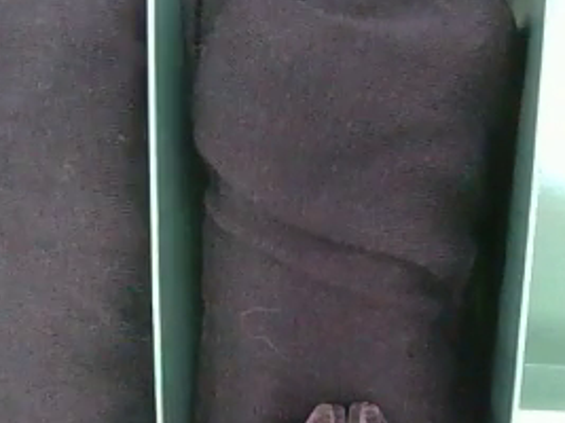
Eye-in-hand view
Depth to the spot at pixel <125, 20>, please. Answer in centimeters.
13.4 cm.

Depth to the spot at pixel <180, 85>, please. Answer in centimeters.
13.9 cm.

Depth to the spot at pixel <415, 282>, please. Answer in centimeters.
13.6 cm.

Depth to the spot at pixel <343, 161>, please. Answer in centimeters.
13.2 cm.

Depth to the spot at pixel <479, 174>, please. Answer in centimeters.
13.5 cm.

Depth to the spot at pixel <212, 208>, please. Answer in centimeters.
14.0 cm.

